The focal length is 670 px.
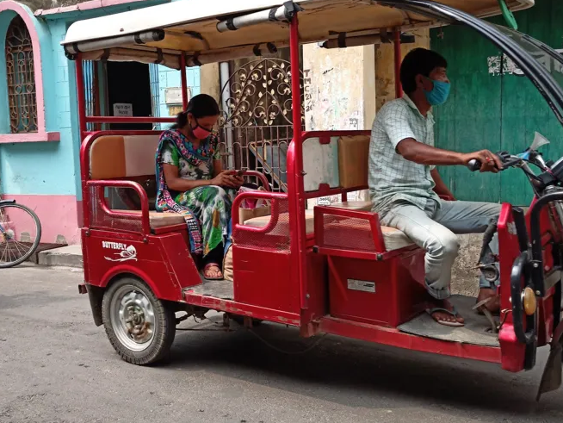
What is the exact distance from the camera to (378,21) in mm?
4181

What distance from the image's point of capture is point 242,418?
352 centimetres

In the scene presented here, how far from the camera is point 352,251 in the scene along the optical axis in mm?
3530

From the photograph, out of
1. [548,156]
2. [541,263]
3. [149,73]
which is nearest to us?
[541,263]

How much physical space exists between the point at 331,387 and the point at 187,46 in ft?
8.66

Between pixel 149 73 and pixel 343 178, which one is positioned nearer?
pixel 343 178

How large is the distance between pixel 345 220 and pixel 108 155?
190 centimetres

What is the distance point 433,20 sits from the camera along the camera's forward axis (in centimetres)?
403

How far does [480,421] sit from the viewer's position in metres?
3.37

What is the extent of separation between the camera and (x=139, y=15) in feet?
13.0

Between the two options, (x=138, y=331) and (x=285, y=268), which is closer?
(x=285, y=268)

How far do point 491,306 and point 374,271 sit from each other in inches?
24.4

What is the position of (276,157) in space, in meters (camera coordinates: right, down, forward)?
(-0.05, -0.58, 7.17)

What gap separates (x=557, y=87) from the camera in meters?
2.88

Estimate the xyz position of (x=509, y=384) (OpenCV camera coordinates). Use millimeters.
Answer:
(1311, 995, 3853)

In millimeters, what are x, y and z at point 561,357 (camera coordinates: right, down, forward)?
(1360, 710, 3241)

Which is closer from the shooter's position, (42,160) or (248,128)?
(248,128)

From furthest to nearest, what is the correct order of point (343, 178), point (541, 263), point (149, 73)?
1. point (149, 73)
2. point (343, 178)
3. point (541, 263)

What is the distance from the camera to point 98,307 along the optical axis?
469 centimetres

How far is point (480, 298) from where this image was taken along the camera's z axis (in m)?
3.51

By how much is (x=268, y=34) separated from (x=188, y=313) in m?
1.94

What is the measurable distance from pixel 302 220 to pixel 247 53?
6.02 feet

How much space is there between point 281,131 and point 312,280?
412cm
